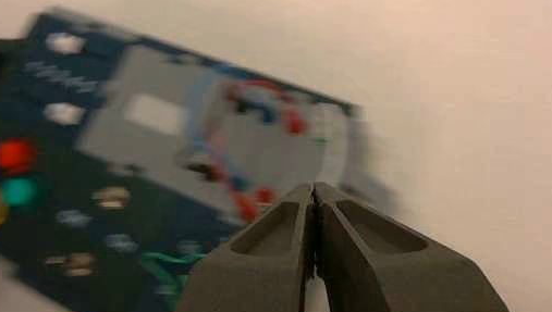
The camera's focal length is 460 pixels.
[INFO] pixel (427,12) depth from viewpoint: 44.3 cm
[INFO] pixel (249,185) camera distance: 34.4 cm
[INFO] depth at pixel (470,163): 40.1 cm
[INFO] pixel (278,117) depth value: 35.3 cm
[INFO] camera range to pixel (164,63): 38.4 cm
